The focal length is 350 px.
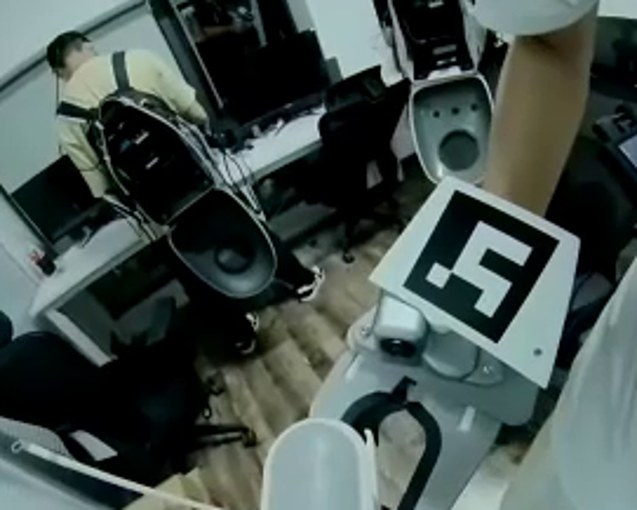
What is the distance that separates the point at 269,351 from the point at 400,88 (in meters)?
1.463

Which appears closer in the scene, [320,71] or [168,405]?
[168,405]

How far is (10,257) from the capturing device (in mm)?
1598

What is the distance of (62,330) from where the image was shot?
5.244 feet

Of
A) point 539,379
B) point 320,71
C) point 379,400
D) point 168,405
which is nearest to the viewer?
point 539,379

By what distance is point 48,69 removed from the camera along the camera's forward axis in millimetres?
1754

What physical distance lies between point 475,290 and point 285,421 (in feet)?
4.824

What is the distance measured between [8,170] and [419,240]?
8.582 ft

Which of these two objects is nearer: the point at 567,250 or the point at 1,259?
the point at 567,250

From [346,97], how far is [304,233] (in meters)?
1.176

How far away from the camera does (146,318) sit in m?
2.444

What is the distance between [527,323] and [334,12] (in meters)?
2.784

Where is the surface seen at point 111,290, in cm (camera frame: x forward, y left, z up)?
(257.7, 162.8, -21.9)

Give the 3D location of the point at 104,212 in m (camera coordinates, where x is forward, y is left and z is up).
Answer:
(1.992, 1.272, 0.300)

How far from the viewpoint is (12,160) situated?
1825 mm

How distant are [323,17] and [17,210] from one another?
2.304 metres

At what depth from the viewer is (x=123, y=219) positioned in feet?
6.437

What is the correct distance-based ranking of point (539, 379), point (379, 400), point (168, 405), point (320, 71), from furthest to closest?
1. point (320, 71)
2. point (168, 405)
3. point (379, 400)
4. point (539, 379)

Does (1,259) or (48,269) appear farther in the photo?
(48,269)

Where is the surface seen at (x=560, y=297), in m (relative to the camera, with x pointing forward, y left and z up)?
(0.134, -0.103, -0.014)

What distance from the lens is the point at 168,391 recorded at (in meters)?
1.099

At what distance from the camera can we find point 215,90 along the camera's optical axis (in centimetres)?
231.9

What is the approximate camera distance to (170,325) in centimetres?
113.2
